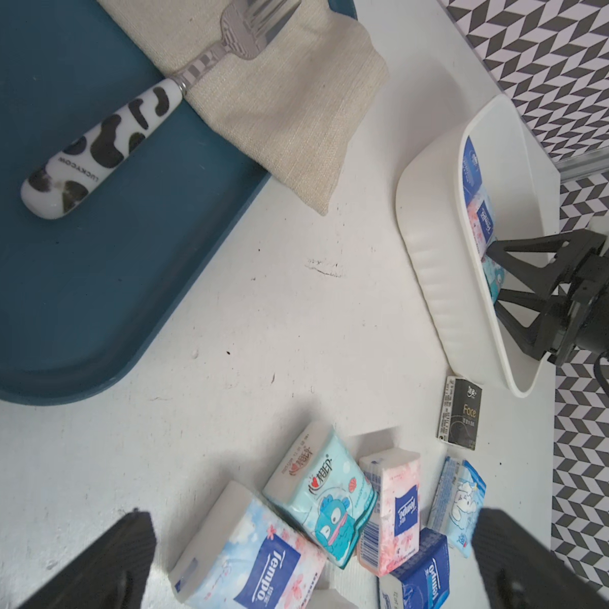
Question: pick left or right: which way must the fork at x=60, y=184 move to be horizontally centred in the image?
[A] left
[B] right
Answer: [B] right

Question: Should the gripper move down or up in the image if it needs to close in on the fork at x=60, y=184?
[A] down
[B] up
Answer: [B] up

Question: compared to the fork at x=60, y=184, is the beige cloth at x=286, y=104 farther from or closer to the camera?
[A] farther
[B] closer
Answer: [A] farther

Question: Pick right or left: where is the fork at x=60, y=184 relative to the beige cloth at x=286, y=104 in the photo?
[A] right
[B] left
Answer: [B] left

